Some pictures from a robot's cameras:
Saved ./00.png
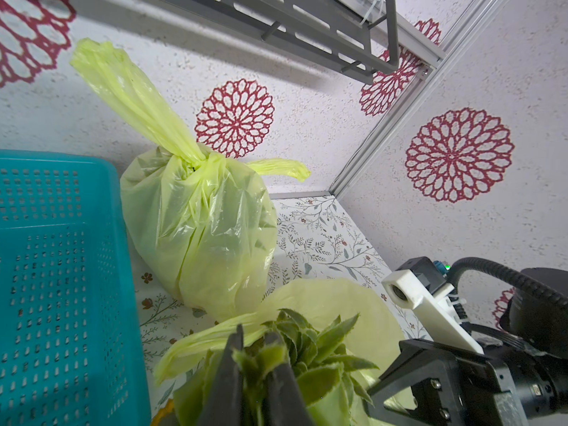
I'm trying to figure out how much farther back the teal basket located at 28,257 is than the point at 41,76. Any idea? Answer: 3.9 cm
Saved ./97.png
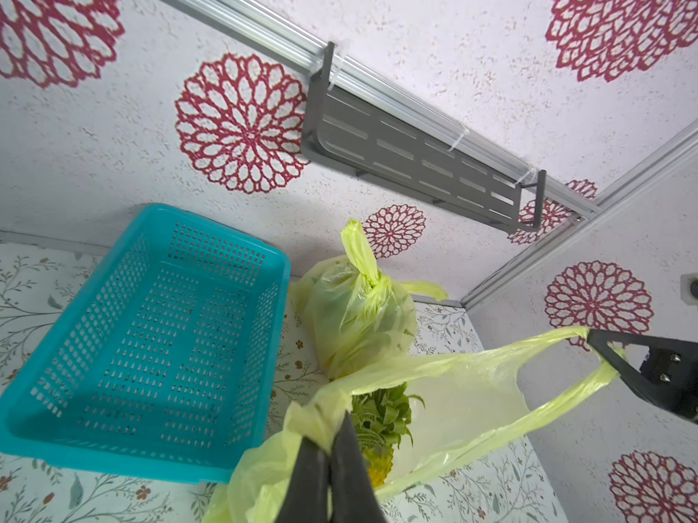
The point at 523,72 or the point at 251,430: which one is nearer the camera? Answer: the point at 251,430
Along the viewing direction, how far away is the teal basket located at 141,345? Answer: 43.5 cm
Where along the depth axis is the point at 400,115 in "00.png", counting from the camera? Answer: 67.6 cm
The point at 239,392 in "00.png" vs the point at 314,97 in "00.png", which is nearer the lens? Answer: the point at 239,392 in "00.png"
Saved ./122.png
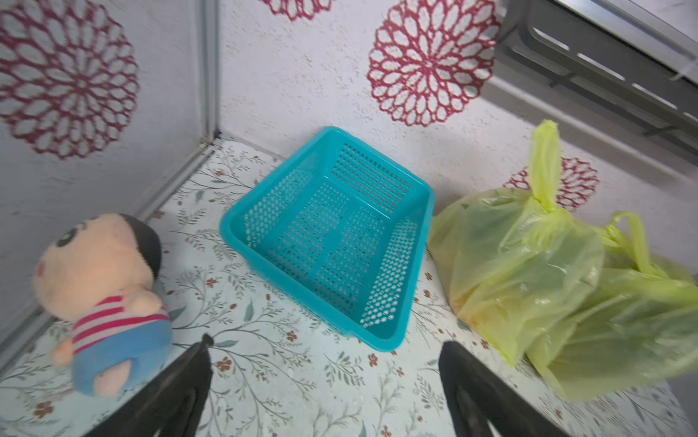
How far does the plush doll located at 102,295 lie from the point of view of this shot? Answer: 23.1 cm
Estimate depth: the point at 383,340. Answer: 27.4 cm
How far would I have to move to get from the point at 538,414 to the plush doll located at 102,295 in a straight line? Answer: 32.0 cm
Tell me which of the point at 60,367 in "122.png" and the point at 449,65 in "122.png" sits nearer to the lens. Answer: the point at 60,367 in "122.png"
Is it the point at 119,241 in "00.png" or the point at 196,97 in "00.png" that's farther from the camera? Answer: the point at 196,97 in "00.png"
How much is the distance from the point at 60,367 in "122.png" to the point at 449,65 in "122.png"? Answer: 62.6 cm
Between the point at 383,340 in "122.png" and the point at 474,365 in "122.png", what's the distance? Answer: 21.6 cm
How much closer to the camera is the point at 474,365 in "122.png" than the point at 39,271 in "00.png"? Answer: 21.3 cm
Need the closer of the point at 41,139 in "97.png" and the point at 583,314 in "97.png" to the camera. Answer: the point at 41,139 in "97.png"
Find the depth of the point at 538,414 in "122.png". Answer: 6.0 cm
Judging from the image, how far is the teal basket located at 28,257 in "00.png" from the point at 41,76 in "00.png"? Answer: 22.4 cm
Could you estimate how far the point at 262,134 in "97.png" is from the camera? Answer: 42.7 cm
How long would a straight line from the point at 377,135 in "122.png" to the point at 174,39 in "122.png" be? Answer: 38.1 cm
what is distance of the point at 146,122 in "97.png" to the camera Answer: 37.8 cm
